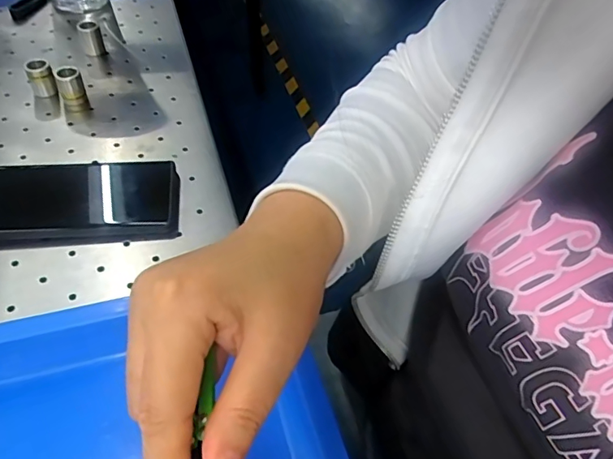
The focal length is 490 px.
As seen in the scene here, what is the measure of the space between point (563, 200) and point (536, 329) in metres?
0.06

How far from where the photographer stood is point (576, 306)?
205mm

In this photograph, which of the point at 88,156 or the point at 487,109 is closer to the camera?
the point at 487,109

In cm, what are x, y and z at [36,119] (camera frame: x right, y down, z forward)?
(-25.5, -10.4, 45.4)

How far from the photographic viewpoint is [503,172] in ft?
0.72

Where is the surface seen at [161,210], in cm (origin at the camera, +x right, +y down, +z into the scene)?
(-11.3, -1.5, 37.7)

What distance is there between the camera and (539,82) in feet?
0.68

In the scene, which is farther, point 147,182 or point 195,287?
point 147,182

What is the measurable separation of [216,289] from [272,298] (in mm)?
22

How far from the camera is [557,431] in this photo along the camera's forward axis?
20.5 cm

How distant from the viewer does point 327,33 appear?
6.810 feet

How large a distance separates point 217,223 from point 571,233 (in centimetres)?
25.7

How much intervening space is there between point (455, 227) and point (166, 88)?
0.36 metres

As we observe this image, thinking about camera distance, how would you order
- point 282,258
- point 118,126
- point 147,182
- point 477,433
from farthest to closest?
point 118,126, point 147,182, point 477,433, point 282,258

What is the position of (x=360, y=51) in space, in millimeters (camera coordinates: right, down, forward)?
(228, -754, 2087)

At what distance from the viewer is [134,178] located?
392 mm

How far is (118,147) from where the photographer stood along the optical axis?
0.43 meters

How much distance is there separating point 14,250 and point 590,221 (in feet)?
1.21

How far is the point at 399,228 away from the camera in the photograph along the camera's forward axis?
0.25 metres

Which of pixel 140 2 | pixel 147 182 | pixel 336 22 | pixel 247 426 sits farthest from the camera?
pixel 336 22

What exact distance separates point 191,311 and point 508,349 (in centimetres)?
14.2

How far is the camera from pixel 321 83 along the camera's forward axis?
185.1 cm
